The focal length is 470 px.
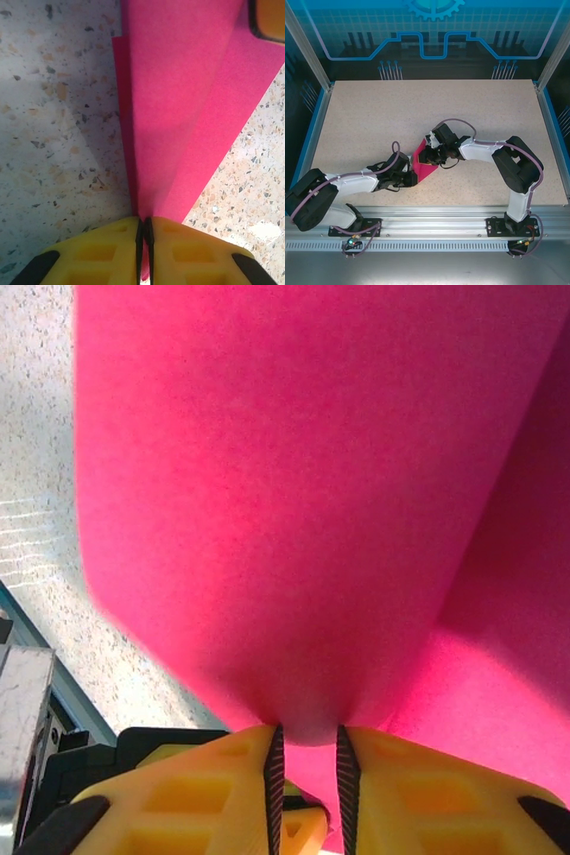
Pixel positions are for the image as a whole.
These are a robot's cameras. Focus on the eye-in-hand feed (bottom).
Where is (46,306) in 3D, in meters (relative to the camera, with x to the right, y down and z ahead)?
(-0.129, -0.143, 0.256)

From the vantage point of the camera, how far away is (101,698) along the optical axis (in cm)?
32.4

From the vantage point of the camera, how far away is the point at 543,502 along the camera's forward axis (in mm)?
90

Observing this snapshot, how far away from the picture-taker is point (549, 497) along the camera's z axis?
0.292ft

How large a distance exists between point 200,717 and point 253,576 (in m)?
0.146

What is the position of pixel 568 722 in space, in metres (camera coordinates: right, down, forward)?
(0.060, 0.032, 0.095)

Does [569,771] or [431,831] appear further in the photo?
[569,771]

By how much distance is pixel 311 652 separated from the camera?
3.73 inches

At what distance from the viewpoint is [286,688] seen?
0.099 meters

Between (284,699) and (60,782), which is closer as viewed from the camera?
(284,699)

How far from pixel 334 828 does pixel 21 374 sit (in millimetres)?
327

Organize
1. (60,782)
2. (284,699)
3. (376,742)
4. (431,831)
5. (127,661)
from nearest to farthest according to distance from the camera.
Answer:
1. (431,831)
2. (376,742)
3. (284,699)
4. (60,782)
5. (127,661)

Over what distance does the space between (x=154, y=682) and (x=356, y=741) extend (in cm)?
19.3

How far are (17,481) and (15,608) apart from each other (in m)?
0.165

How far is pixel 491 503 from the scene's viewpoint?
98mm

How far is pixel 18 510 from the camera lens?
384mm

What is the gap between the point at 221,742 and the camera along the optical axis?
0.079 metres
